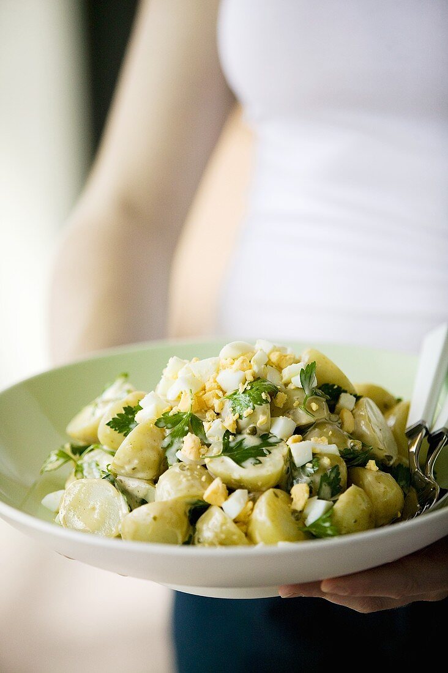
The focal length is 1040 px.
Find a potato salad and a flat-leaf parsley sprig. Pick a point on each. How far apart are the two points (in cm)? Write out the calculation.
Potato salad: at (235, 453), depth ≈ 66.0 cm
Flat-leaf parsley sprig: at (246, 448), depth ≈ 66.2 cm
Offset in the image plane ≈ 0.8 cm
Depth offset = 66.2 − 66.0 = 0.2 cm
Straight-line distance = √(offset in the image plane² + depth offset²) = √(0.8² + 0.2²) = 0.8 cm
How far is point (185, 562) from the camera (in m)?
0.570
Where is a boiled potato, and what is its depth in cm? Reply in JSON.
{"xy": [251, 472], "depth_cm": 64.5}
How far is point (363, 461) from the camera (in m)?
0.695
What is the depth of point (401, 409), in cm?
79.8
